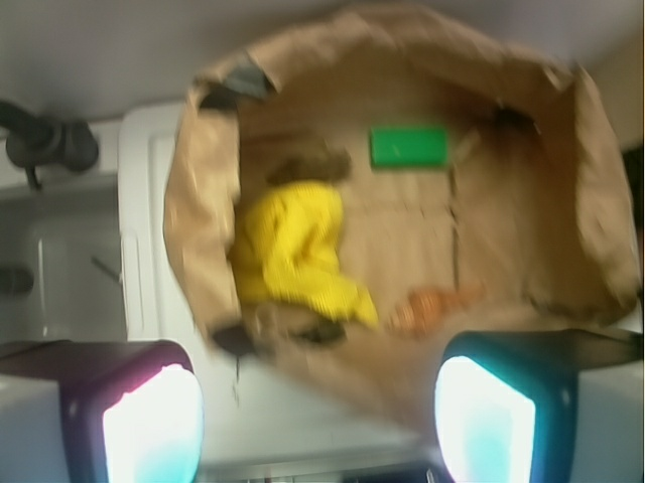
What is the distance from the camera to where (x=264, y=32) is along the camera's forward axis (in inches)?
8.57

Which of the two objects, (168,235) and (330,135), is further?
(330,135)

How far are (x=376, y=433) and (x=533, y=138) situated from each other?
262mm

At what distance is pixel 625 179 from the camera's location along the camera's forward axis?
168mm

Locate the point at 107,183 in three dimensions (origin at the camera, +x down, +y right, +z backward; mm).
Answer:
(-56, -177, -288)

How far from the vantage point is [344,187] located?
275 millimetres

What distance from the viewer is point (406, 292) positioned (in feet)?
0.876

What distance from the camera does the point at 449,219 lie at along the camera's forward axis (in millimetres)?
274

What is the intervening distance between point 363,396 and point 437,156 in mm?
199

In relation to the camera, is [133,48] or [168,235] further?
[133,48]

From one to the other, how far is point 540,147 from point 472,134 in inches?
2.07

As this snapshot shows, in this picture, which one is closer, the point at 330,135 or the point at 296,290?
the point at 296,290

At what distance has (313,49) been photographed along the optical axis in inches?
6.79

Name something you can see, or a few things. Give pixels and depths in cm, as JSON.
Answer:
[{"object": "white worktop", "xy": [151, 201], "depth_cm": 26.8}]

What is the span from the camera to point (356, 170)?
0.907 ft

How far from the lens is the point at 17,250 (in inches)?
12.10

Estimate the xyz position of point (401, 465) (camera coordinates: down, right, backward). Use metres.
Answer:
(0.172, 0.075, -0.251)

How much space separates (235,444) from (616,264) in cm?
28.1
